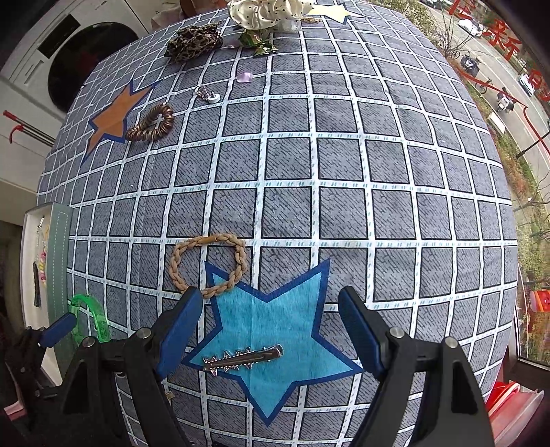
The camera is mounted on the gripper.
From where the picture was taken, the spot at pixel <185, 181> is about 0.165 m away.
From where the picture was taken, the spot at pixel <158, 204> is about 0.166 m away.
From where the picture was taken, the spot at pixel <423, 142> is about 0.140 m away.
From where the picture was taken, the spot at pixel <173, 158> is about 0.171 m away.
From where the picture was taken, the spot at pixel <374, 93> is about 0.152 m away.
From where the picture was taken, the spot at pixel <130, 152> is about 0.186 m away.
